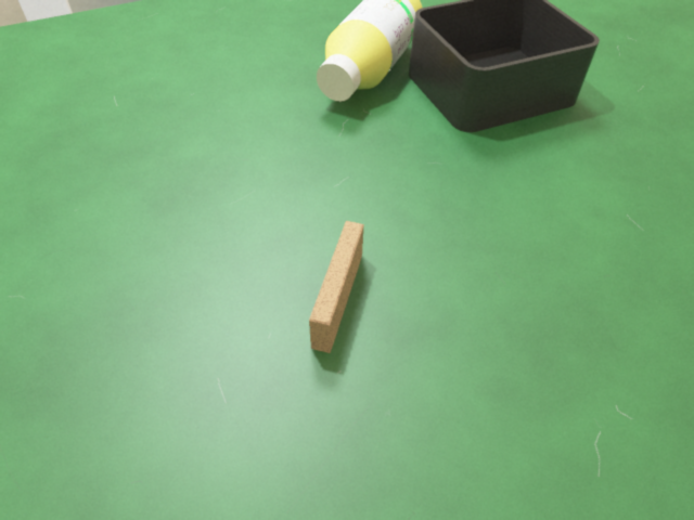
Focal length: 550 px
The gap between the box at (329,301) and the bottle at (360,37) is 5.3 inches.
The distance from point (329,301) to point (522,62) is 8.9 inches.
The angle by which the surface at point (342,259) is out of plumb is 90°.
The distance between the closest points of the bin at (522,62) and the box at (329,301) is 5.7 inches.
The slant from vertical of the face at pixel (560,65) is 0°.
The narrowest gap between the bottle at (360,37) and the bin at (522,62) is 0.2 inches.
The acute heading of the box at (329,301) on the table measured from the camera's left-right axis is 75°.
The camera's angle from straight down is 40°.
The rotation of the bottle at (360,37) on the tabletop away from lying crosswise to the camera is 65°.
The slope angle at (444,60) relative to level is 90°.
